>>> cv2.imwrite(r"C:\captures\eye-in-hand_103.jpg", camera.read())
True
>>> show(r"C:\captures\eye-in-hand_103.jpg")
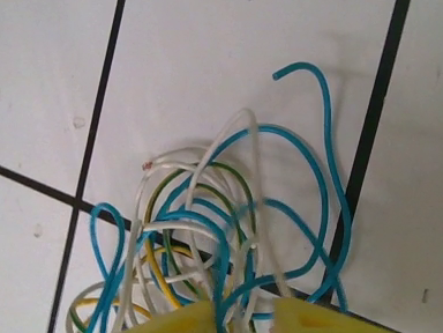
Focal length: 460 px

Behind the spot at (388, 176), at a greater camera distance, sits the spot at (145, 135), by 1.6 inches.
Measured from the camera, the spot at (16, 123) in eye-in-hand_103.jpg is 7.7 inches away.
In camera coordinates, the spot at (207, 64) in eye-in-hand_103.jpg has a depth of 5.9 inches.
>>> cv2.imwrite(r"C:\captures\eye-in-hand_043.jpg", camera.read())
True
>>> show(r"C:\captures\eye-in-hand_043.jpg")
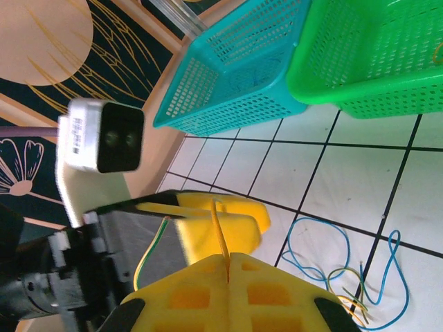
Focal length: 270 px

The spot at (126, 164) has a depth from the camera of 6.8 inches.
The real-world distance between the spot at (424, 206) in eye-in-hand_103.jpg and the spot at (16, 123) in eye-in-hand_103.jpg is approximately 6.4 inches.
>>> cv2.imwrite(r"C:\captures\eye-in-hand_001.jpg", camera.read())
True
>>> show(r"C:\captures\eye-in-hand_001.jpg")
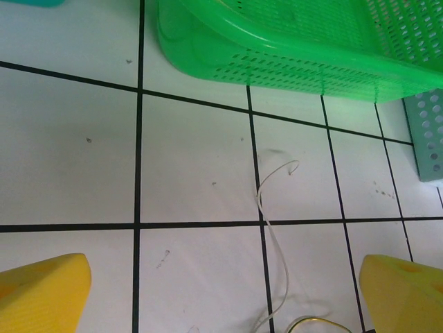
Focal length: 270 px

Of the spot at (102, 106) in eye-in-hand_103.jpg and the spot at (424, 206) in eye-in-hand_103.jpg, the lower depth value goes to the spot at (424, 206) in eye-in-hand_103.jpg.
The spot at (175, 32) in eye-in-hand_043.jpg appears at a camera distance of 28.7 inches.
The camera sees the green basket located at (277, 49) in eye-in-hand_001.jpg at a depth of 6.0 inches.
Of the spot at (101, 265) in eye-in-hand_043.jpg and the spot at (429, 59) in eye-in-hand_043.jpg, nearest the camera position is the spot at (101, 265) in eye-in-hand_043.jpg.
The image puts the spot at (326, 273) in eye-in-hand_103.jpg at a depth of 5.0 inches.
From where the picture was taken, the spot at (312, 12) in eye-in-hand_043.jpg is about 14.0 inches away.
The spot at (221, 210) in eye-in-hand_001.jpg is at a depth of 8.3 inches.
